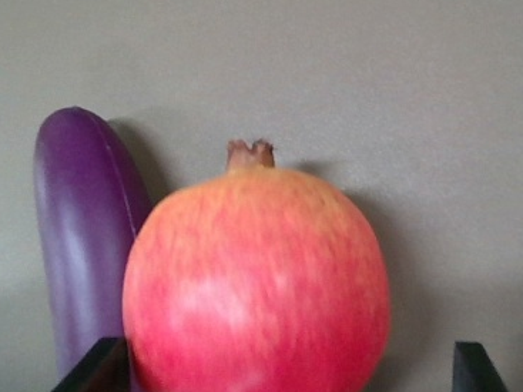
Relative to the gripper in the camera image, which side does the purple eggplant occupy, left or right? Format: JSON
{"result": "left"}
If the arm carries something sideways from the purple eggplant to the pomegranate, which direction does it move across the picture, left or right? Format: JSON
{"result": "right"}
